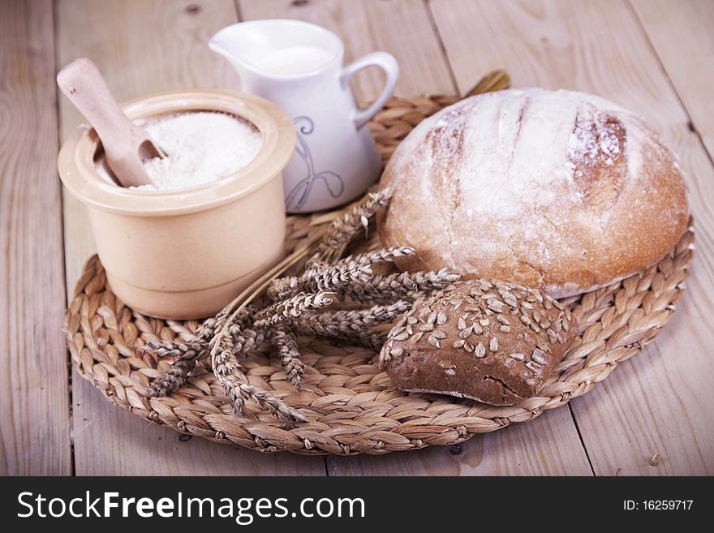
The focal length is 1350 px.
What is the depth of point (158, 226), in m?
0.775
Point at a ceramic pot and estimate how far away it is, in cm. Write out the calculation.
Pixel: (187, 221)
Edges: (106, 274), (293, 131)
Span in pixels = √((293 − 106)² + (274 − 131)²) = 235 px
Real span ≈ 13.9 cm
Depth = focal length × real span / span in pixels = 1350 × 13.9 / 235 = 79.9 cm
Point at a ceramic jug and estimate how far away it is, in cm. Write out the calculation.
Pixel: (311, 105)
Edges: (268, 19), (358, 196)
Span in pixels = √((358 − 268)² + (196 − 19)²) = 199 px
Real span ≈ 13.2 cm
Depth = focal length × real span / span in pixels = 1350 × 13.2 / 199 = 89.5 cm
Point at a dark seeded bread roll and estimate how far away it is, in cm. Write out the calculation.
Pixel: (479, 343)
Edges: (380, 356), (576, 330)
Span in pixels = √((576 − 380)² + (356 − 330)²) = 198 px
Real span ≈ 10.9 cm
Depth = focal length × real span / span in pixels = 1350 × 10.9 / 198 = 74.3 cm
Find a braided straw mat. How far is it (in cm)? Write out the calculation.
Pixel: (353, 370)
Edges: (80, 375), (669, 316)
Span in pixels = √((669 − 80)² + (375 − 316)²) = 592 px
Real span ≈ 34.1 cm
Depth = focal length × real span / span in pixels = 1350 × 34.1 / 592 = 77.8 cm
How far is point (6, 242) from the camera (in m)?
0.935
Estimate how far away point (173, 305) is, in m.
0.822
